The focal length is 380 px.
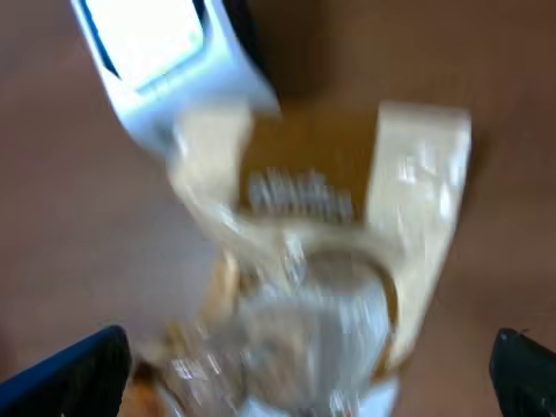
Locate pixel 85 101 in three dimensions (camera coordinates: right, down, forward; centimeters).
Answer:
(-16.6, -9.3, 33.8)

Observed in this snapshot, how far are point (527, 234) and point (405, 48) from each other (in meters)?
0.120

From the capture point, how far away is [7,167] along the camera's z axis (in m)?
0.377

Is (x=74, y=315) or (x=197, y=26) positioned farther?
(x=74, y=315)

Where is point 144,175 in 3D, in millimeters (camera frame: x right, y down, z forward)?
(-98, -24, 286)

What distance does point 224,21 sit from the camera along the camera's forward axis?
0.193 meters

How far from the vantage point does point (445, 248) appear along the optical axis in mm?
176

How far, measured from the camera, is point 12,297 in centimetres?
33.5

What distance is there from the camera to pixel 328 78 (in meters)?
0.227

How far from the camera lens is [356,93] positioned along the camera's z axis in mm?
216

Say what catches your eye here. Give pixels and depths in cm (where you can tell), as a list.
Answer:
- scanner [158, 58]: 20.5 cm
- snack bag [314, 266]

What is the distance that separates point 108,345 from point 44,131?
336 mm

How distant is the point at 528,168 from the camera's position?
16.6 centimetres

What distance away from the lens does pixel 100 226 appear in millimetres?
299

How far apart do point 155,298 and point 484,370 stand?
7.89 inches

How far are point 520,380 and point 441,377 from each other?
103 millimetres

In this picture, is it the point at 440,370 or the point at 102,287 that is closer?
the point at 440,370

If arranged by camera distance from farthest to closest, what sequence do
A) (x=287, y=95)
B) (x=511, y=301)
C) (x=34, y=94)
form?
(x=34, y=94)
(x=287, y=95)
(x=511, y=301)
